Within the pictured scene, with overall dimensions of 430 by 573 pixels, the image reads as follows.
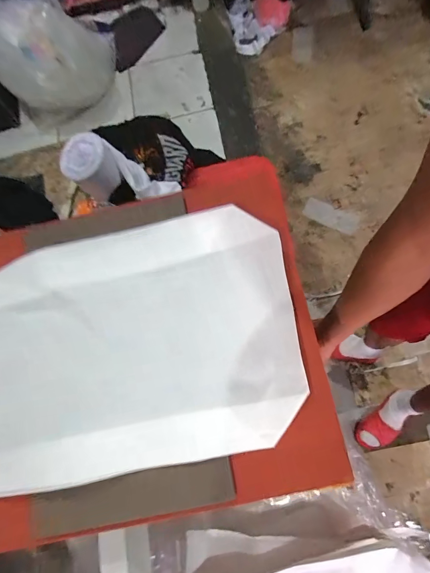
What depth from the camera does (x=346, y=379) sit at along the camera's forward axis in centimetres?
117.1

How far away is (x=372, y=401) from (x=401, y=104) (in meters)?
1.503

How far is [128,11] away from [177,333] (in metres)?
2.267

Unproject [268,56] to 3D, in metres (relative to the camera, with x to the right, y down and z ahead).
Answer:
(0.311, -1.272, 1.915)

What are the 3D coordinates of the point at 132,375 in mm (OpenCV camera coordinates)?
(-97, 109, 369)

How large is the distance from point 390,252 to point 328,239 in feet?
3.551

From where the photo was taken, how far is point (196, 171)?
3.496ft

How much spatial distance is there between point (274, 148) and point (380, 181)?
52.9cm

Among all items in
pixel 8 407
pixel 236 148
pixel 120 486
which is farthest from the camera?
pixel 236 148

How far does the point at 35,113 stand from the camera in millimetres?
1701

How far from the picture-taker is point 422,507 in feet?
3.157

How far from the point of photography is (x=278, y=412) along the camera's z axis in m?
0.325

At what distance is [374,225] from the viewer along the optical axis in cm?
136.7

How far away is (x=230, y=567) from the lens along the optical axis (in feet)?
1.552

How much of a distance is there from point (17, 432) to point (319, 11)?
2.698 m

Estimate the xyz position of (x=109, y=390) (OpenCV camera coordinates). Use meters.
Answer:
(-0.122, 0.124, 0.359)

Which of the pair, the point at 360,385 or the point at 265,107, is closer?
the point at 360,385

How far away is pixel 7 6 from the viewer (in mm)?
1501

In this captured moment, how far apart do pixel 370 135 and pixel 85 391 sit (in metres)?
1.757

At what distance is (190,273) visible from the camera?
40.6cm

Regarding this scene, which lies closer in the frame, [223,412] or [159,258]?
[223,412]

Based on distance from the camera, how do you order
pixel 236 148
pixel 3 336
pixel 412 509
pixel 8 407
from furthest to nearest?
pixel 236 148
pixel 412 509
pixel 3 336
pixel 8 407

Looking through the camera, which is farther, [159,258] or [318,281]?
[318,281]
